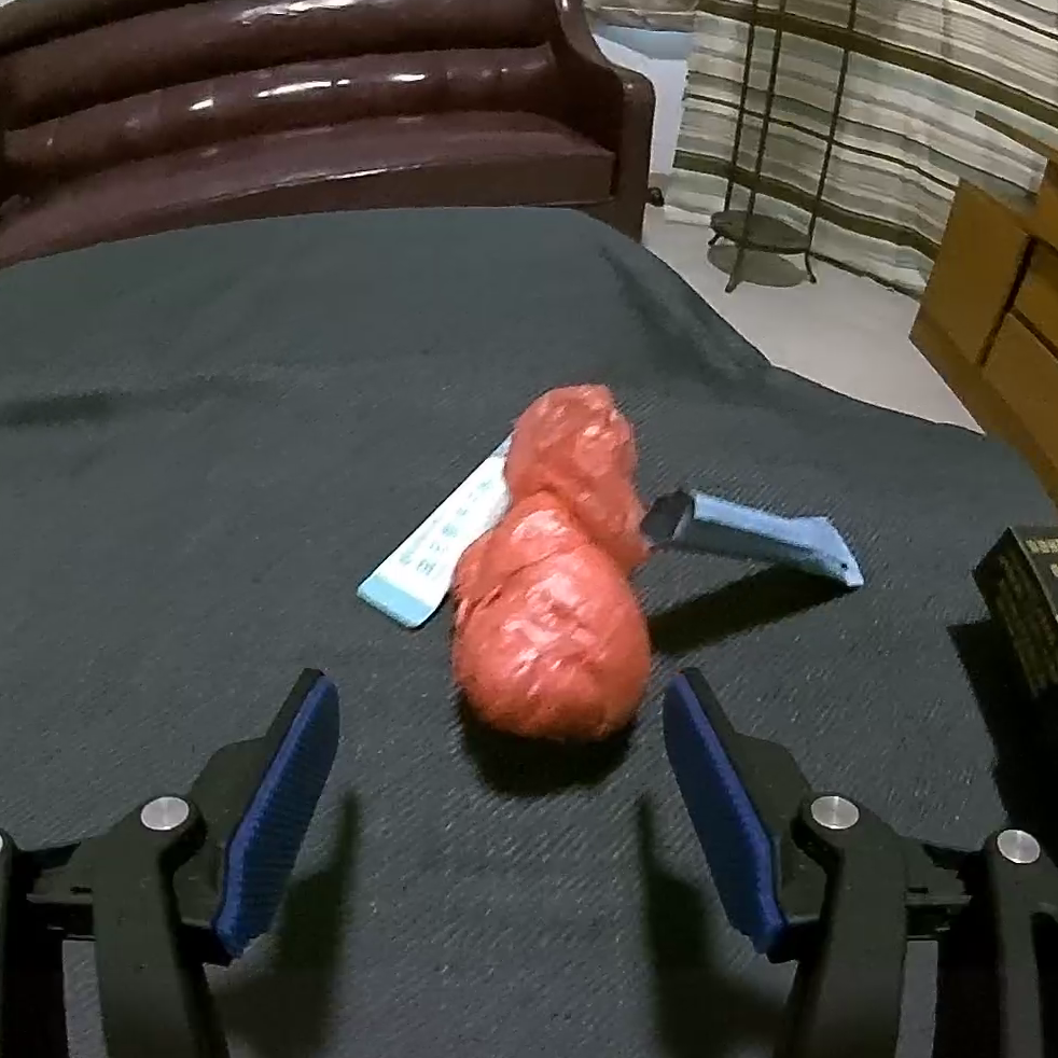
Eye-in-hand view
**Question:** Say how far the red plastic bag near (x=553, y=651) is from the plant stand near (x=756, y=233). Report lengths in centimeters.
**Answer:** 183.8

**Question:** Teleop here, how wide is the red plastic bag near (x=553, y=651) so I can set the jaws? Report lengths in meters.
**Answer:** 0.041

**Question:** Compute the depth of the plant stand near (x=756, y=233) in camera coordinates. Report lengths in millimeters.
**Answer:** 1627

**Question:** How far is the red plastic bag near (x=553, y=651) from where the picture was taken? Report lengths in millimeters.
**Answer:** 131

